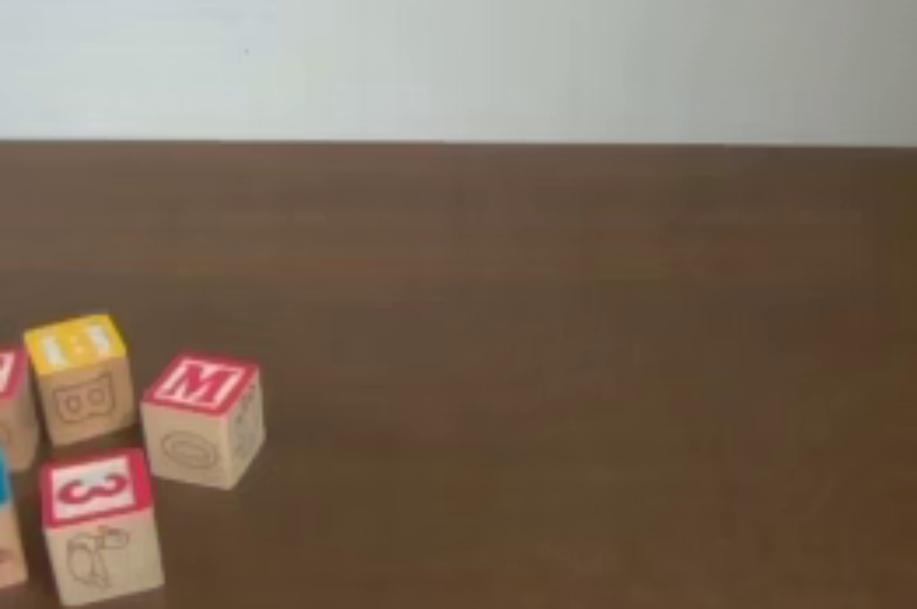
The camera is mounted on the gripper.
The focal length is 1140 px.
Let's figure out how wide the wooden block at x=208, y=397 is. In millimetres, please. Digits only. 37
